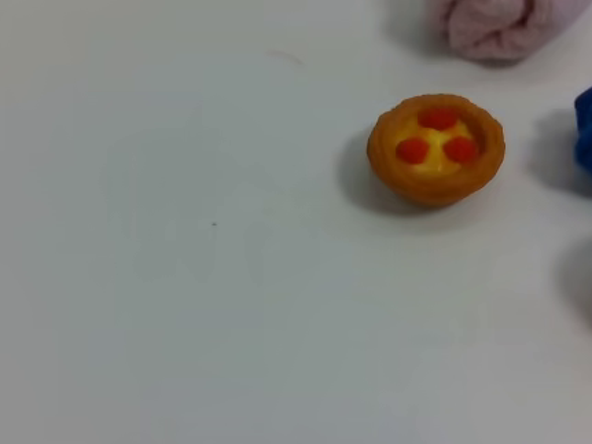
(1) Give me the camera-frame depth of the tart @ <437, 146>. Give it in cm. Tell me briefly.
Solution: The tart @ <437, 146> is at a depth of 46.1 centimeters.
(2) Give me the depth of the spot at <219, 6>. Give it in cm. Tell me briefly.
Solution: The spot at <219, 6> is at a depth of 60.3 centimeters.
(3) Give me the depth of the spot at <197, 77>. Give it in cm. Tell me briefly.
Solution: The spot at <197, 77> is at a depth of 55.5 centimeters.
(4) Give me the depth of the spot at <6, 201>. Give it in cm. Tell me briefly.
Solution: The spot at <6, 201> is at a depth of 49.3 centimeters.
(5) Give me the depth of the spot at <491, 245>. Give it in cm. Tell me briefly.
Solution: The spot at <491, 245> is at a depth of 45.8 centimeters.
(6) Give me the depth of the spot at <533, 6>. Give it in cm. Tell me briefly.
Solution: The spot at <533, 6> is at a depth of 49.5 centimeters.
